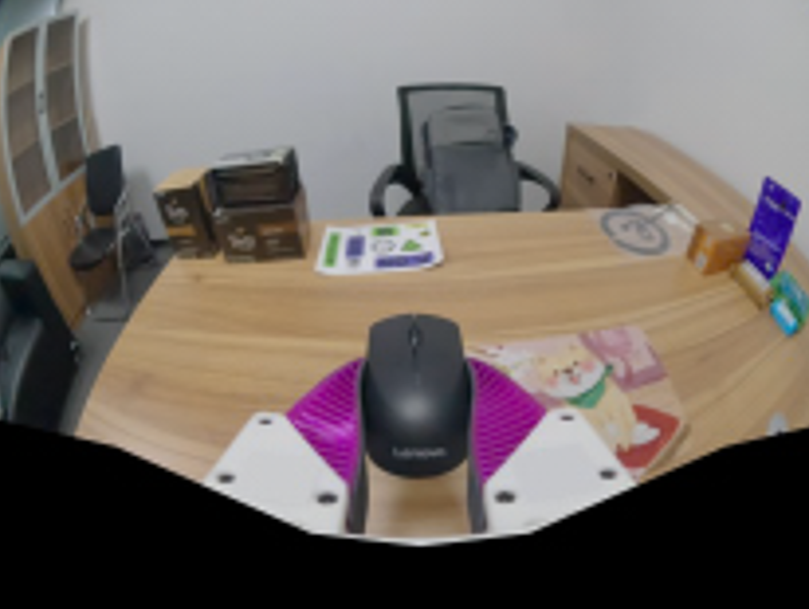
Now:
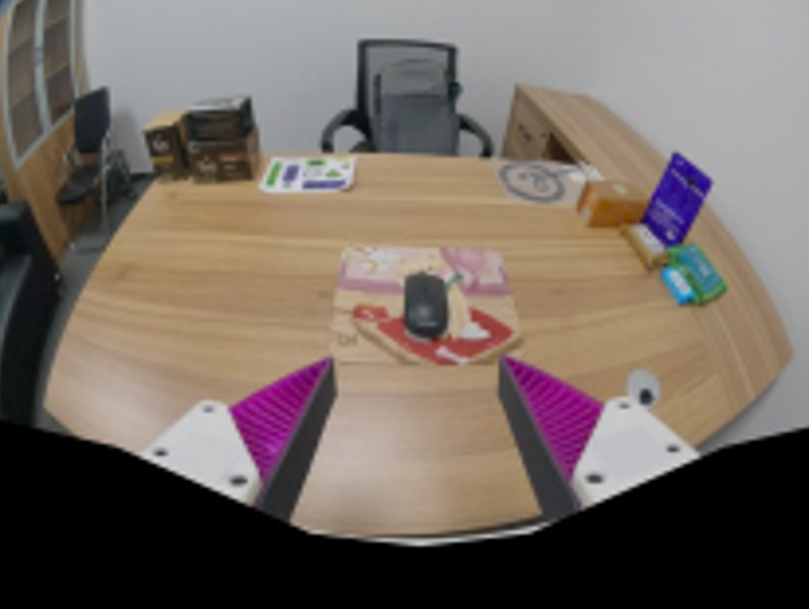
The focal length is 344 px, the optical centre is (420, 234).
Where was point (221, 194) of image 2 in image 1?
[265, 278]
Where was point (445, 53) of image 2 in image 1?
[493, 94]
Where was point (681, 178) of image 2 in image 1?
[773, 204]
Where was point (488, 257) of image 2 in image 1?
[632, 335]
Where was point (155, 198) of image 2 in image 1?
[174, 280]
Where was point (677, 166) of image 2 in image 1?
[769, 193]
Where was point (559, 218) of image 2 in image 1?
[675, 270]
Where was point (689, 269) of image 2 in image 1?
[789, 297]
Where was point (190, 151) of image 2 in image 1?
[217, 220]
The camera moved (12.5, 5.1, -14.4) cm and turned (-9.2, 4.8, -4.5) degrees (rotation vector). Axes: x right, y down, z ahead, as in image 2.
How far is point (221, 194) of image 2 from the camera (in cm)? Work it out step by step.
In image 1: (265, 278)
Lens distortion: too large to triangulate
Estimated depth ≈ 62.2 cm
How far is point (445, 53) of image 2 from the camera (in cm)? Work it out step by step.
In image 1: (493, 94)
Lens distortion: too large to triangulate
Estimated depth ≈ 131.4 cm
